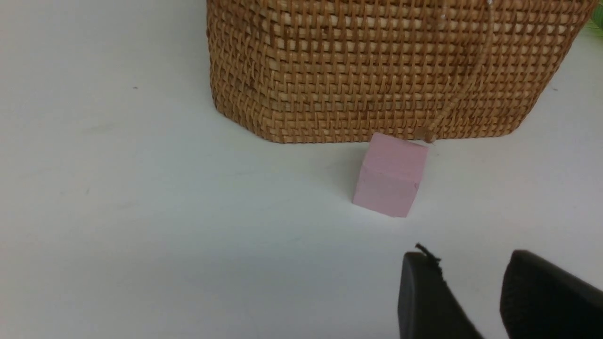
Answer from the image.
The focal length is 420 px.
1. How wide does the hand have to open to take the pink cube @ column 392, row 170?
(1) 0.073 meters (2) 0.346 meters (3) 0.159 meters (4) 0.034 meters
4
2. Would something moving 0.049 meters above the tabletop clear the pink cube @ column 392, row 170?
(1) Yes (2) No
1
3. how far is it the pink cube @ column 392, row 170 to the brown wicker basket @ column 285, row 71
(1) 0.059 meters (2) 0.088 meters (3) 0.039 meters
2
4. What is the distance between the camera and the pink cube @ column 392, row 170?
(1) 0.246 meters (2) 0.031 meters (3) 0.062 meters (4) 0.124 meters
1
